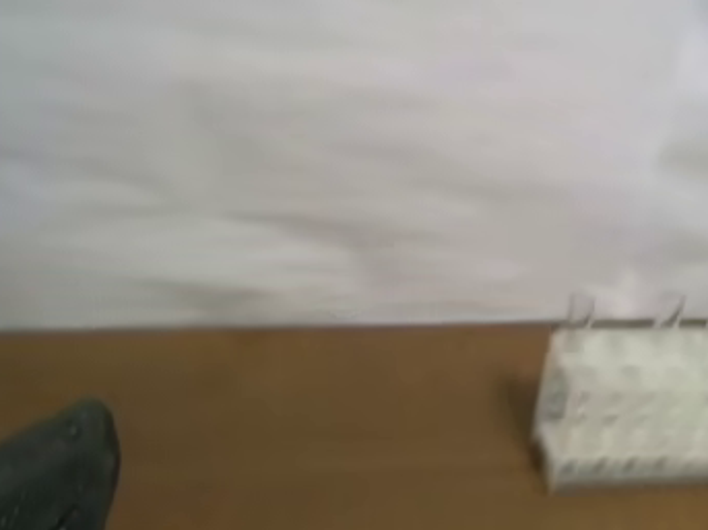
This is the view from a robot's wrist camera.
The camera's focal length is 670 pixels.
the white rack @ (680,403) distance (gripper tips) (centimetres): 38.2
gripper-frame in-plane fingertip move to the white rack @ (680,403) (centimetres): 14.0 to the right; 23.8 down
